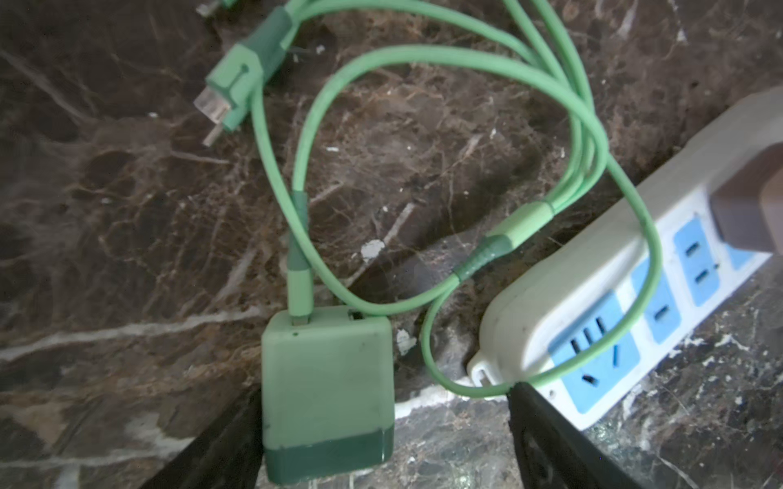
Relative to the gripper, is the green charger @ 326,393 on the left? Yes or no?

Yes.

